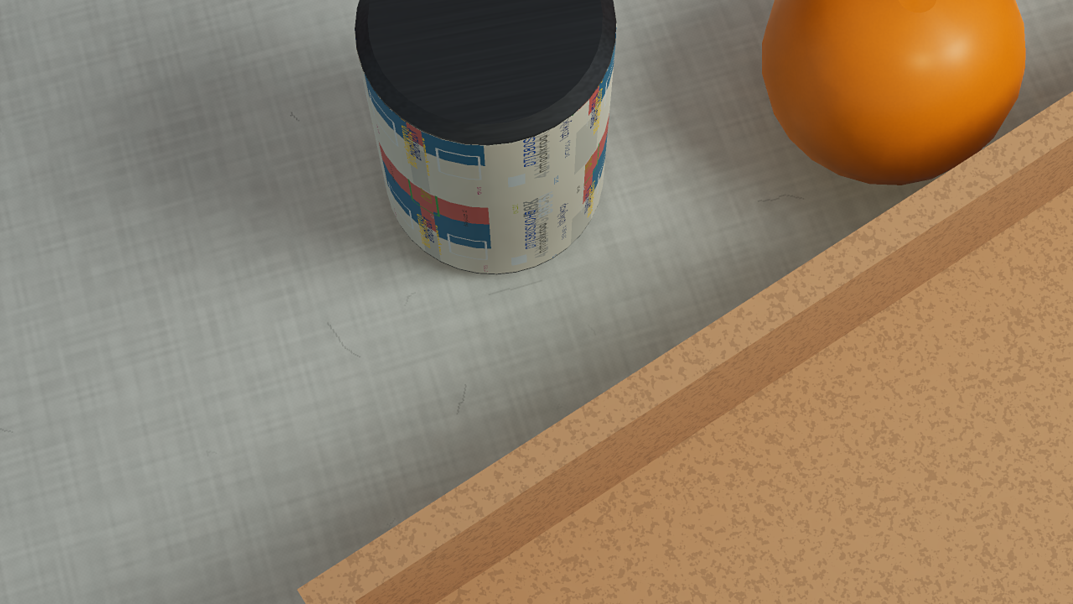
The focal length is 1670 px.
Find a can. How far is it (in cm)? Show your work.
Pixel: (489, 122)
Edge pixels: (375, 137), (606, 137)
Span in the image = 606 - 375 = 231 px
Real span ≈ 6.9 cm
Depth = focal length * real span / span in the image = 1670 * 6.9 / 231 = 49.9 cm
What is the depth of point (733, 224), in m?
0.565
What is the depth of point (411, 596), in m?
0.488
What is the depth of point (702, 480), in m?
0.532
